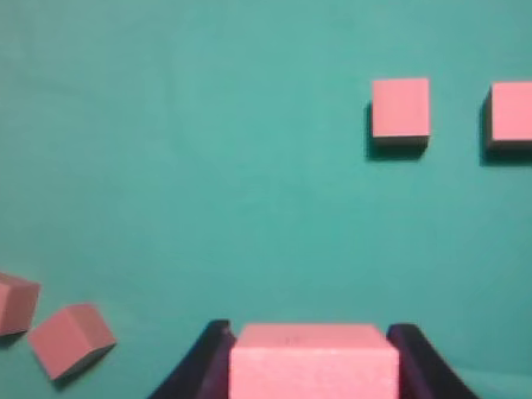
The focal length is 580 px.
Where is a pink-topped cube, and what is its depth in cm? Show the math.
Pixel: (400, 113)
Edges: (401, 78), (401, 144)
Size in the image = 144 − 78 = 66 px
True size ≈ 3.4 cm
Depth = focal length × true size / size in the image = 580 × 3.4 / 66 = 29.9 cm
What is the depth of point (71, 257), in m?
0.360
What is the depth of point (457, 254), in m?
0.321
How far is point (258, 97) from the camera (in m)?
0.352
